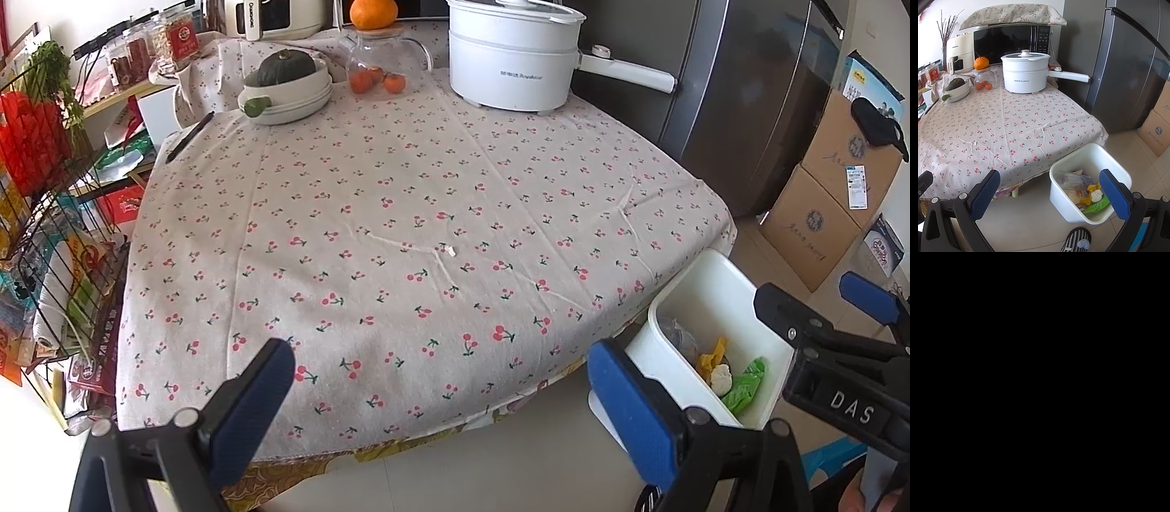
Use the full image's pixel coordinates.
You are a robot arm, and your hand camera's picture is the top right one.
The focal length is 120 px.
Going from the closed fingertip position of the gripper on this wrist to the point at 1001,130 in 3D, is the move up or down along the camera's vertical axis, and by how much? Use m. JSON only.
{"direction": "up", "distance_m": 0.034}

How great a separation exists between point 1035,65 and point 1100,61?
0.31 meters

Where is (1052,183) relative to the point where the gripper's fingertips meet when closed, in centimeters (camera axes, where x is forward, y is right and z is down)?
(19.4, 1.7, 12.0)

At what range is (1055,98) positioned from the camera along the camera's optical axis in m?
0.53

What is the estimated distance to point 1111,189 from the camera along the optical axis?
7.3 cm

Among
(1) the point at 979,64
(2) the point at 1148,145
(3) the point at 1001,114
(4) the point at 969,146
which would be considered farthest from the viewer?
(2) the point at 1148,145

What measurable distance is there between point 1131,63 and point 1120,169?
1.794ft

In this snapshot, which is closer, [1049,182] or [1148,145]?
[1049,182]

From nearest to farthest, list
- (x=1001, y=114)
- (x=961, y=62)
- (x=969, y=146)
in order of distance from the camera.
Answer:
(x=969, y=146) < (x=1001, y=114) < (x=961, y=62)

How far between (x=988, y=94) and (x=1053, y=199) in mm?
575

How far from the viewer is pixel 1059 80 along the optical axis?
944mm

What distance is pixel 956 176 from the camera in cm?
22.6

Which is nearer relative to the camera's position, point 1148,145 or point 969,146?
point 969,146

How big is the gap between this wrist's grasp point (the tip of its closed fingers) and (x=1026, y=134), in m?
0.24

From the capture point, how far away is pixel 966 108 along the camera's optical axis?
0.46 meters

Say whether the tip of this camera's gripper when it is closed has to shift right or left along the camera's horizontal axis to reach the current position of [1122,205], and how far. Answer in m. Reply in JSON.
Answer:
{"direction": "right", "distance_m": 0.045}

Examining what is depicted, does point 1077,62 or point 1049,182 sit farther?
point 1077,62

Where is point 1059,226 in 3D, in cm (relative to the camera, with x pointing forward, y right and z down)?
(37.5, 6.1, 43.3)

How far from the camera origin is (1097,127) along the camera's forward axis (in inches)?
15.36

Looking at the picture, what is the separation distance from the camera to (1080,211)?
226 mm

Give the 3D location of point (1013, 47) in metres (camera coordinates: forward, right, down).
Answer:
(0.581, -0.185, -0.464)

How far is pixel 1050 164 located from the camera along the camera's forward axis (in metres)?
0.34

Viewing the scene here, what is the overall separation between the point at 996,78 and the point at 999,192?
551 millimetres

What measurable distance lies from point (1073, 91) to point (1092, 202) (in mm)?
659

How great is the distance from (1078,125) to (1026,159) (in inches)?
8.47

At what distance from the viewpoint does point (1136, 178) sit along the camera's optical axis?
0.55 m

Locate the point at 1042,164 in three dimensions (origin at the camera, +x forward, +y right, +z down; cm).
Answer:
(31.7, -0.3, 10.6)
